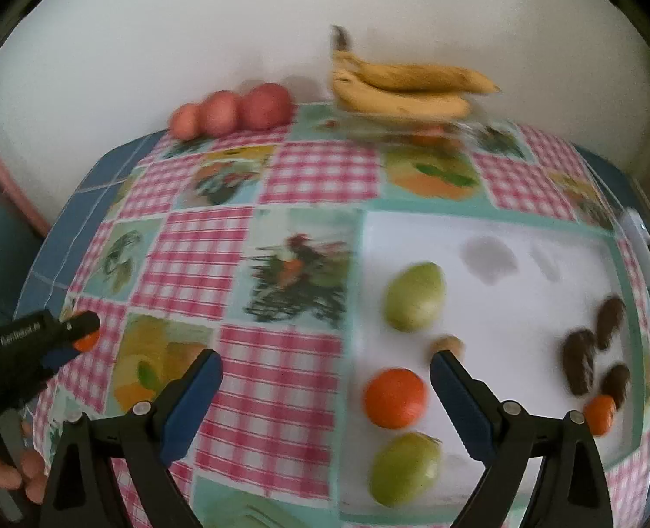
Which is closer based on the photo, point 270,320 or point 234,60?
point 270,320

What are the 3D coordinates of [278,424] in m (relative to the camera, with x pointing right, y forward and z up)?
(-0.032, 0.160, -0.112)

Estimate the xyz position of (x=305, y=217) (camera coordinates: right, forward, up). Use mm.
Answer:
(-18, 250, 44)

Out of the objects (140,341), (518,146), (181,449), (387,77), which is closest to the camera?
(181,449)

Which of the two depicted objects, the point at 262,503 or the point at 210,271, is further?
the point at 210,271

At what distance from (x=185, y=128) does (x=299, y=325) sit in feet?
1.262

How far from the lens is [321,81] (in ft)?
1.214

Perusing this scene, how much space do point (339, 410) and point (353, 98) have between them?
11.27 inches

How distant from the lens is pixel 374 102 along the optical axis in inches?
9.63

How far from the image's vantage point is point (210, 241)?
25.4 centimetres

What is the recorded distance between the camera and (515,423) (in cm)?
5.3

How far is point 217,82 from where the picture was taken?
1.235 ft

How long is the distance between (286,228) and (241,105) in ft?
0.791

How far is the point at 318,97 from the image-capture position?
1.296ft

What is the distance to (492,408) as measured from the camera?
0.061 metres

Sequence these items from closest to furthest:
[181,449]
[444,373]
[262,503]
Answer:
[181,449]
[444,373]
[262,503]

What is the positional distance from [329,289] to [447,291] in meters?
0.093

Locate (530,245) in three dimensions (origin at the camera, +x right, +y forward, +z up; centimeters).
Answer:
(19.7, 20.1, 2.1)

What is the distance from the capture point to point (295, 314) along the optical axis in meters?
0.203

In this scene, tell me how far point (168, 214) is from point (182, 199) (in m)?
0.026

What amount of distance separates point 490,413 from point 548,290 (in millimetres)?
191

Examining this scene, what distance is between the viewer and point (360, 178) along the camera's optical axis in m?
0.267

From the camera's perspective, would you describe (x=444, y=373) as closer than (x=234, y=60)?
Yes
